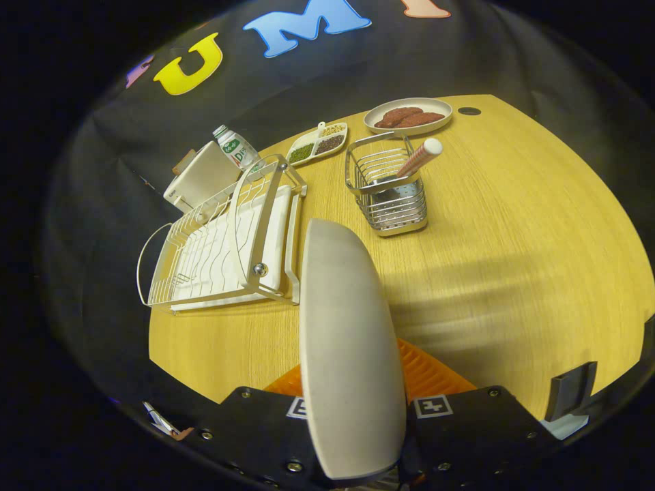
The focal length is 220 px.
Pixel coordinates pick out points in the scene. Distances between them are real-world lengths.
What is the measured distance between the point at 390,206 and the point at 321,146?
30.6cm

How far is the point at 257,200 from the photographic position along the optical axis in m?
0.437

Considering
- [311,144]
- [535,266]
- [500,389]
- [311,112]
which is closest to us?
[500,389]

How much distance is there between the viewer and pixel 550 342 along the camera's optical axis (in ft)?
0.370

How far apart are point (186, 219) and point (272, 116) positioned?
1.527ft

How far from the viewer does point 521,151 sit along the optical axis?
226mm

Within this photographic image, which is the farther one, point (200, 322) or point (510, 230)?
point (200, 322)

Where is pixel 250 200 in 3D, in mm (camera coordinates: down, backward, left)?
(-119, -488, 181)

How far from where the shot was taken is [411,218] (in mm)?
242

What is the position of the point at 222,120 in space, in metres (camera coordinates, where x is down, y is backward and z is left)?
(-0.501, -0.606, 0.402)

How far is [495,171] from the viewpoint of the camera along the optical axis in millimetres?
236

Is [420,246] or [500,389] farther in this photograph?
[420,246]

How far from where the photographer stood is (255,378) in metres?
0.262

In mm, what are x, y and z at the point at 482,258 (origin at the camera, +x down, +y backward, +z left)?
(14, -199, -165)

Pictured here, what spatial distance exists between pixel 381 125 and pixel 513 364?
508mm

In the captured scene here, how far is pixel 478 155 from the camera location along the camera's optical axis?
0.264 meters

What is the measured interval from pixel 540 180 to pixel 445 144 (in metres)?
0.177

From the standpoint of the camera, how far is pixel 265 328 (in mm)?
295

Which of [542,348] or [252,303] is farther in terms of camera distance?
[252,303]

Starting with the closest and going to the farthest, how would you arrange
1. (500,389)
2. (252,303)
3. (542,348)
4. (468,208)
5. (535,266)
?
(500,389) < (542,348) < (535,266) < (468,208) < (252,303)

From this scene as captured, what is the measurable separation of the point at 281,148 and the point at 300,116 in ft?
0.575

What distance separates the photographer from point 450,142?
0.305 m

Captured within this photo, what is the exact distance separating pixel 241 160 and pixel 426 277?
0.490 m
